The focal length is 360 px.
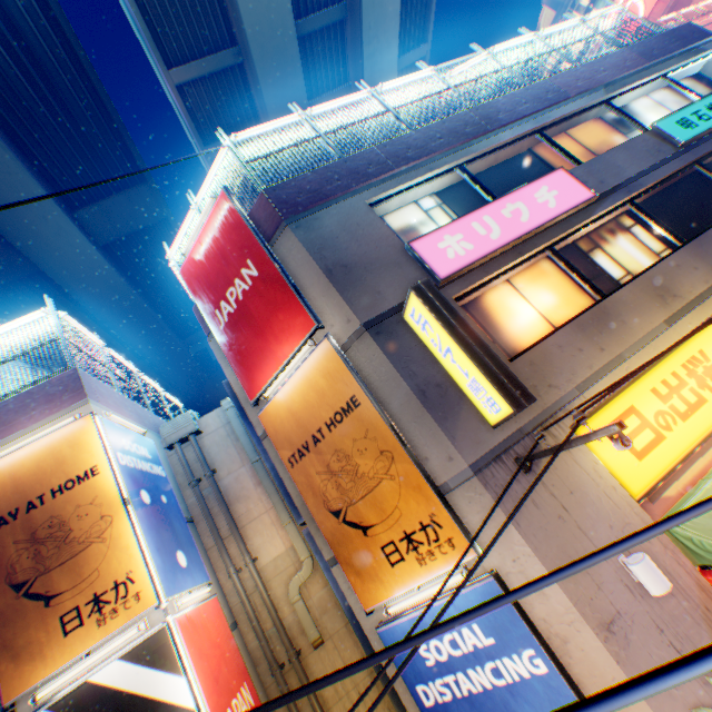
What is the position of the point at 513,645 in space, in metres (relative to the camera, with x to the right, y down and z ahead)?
(2.22, 4.08, 5.01)

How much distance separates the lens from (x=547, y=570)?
4.95 meters

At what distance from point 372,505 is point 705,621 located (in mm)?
4736

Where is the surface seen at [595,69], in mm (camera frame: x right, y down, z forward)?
(7155, -8550, 10625)

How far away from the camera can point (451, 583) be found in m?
5.57

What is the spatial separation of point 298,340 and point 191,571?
6242 millimetres

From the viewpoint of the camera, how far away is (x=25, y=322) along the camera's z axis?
9383 mm

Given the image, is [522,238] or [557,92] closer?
[522,238]

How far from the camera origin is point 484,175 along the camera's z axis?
9430mm

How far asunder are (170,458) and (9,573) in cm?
471

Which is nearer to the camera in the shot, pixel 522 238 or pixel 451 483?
pixel 451 483

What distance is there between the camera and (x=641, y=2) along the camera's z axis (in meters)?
36.0

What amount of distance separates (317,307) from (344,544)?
4555mm

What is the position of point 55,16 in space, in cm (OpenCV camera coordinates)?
(-1096, -1238, 1297)

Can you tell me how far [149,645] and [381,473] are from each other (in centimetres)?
519

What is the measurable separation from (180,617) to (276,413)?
432 cm

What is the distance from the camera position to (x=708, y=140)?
30.8ft

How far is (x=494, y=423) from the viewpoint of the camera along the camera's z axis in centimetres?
565

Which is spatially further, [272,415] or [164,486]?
[164,486]

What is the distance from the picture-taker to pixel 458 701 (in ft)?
18.0

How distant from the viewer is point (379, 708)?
352 inches

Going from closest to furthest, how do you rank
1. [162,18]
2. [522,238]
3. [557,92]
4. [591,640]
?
[591,640] < [522,238] < [557,92] < [162,18]

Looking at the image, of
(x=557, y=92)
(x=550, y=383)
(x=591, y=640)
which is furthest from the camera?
(x=557, y=92)
